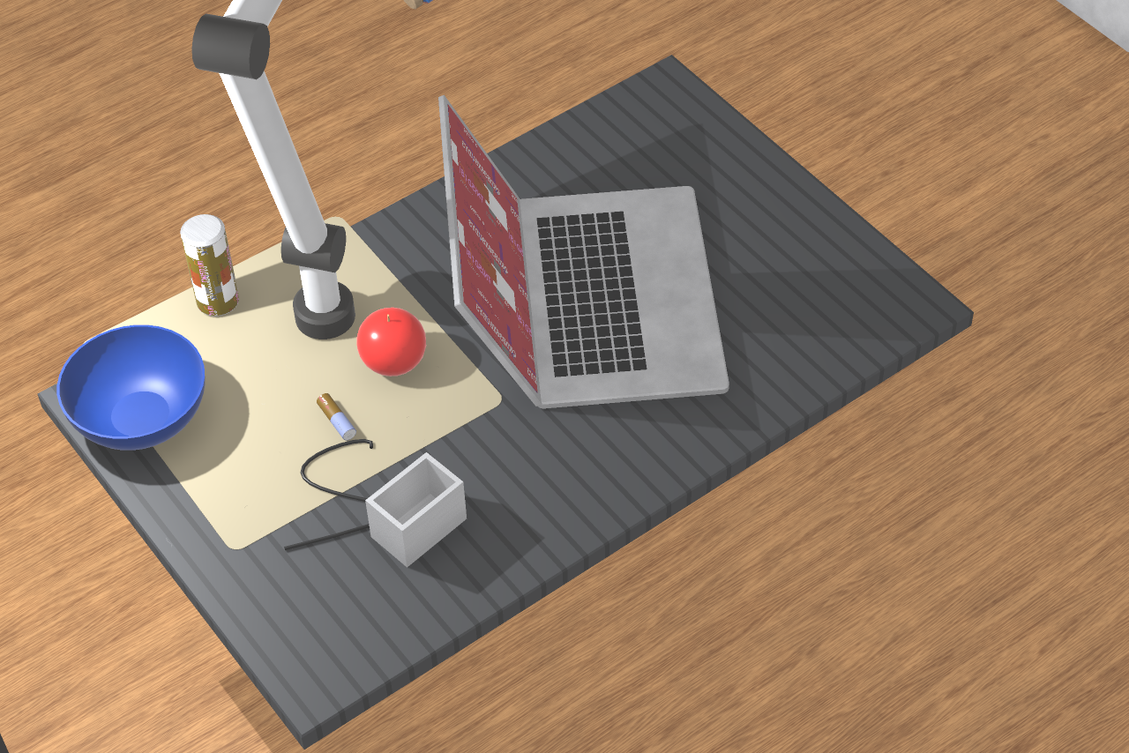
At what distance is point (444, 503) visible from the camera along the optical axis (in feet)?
7.837

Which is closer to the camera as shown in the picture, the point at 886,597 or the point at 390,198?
the point at 886,597

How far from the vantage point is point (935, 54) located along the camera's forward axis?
12.746 feet

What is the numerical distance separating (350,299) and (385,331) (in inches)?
4.32

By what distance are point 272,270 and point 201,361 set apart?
0.727 ft

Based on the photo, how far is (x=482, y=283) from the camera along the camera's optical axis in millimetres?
2486

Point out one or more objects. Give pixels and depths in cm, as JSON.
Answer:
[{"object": "bin", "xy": [416, 509], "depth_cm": 245.4}]

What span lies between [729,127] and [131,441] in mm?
910

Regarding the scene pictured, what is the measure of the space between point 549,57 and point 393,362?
4.876 feet

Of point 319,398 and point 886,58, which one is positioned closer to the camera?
point 319,398

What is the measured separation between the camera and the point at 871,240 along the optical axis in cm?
271.0

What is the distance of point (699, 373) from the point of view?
2.562 m

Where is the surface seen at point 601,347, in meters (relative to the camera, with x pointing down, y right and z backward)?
(-0.035, 0.045, -2.589)

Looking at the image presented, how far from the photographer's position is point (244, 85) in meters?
2.183

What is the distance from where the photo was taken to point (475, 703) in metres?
3.044

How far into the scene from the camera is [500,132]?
12.395 ft

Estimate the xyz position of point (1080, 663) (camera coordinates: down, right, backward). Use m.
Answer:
(0.411, 0.739, -3.066)
